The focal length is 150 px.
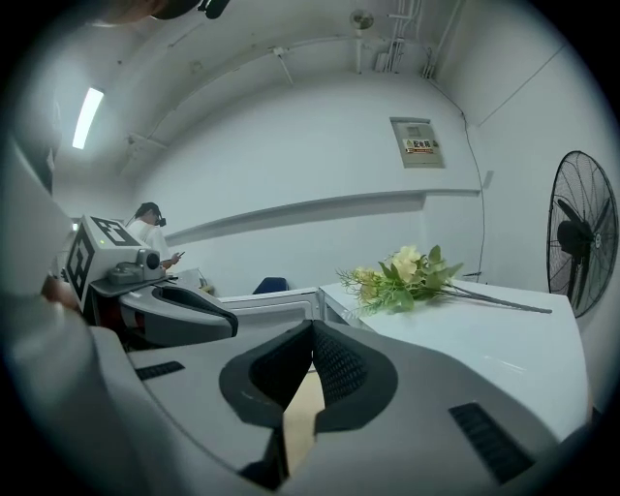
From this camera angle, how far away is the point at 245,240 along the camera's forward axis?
146.2 centimetres

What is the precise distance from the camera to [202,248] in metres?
1.572

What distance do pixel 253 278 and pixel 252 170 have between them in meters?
1.097

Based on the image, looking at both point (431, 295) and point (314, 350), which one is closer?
point (314, 350)

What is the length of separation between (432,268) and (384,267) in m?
0.080

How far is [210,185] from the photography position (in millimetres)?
1379

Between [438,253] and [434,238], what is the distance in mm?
1229

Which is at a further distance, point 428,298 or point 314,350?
point 428,298

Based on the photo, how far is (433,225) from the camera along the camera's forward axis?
3.503ft

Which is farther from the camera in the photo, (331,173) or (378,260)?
(378,260)

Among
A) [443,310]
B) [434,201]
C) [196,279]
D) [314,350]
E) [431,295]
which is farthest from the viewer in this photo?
[196,279]

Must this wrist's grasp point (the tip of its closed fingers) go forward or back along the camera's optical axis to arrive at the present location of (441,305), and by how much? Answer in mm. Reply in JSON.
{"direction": "forward", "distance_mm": 61}

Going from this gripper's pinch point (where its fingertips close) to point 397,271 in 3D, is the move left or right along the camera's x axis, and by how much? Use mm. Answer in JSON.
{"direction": "right", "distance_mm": 136}

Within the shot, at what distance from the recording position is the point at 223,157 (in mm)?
1327

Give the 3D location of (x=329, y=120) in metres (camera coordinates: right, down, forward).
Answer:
(0.166, -1.201, 1.109)

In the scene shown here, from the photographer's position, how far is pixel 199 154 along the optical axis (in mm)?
1395

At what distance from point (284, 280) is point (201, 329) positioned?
4.275 feet

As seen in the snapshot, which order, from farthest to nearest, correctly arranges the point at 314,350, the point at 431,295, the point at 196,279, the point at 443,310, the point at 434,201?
the point at 196,279, the point at 434,201, the point at 431,295, the point at 443,310, the point at 314,350

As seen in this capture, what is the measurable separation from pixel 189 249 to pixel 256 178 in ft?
4.404

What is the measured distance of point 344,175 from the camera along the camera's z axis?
112.4 cm

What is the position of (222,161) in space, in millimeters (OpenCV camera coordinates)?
(-996, -970, 1333)

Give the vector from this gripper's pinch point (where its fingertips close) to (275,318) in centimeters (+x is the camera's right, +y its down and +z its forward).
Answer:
(-8.5, 12.2, 23.5)

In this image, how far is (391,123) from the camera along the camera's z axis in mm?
1020

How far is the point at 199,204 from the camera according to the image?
1.428 meters

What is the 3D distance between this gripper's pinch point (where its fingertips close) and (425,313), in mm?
179

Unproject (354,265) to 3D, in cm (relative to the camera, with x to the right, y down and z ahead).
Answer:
(38.3, 15.9, 130.1)

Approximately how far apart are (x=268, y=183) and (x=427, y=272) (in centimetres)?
136.2
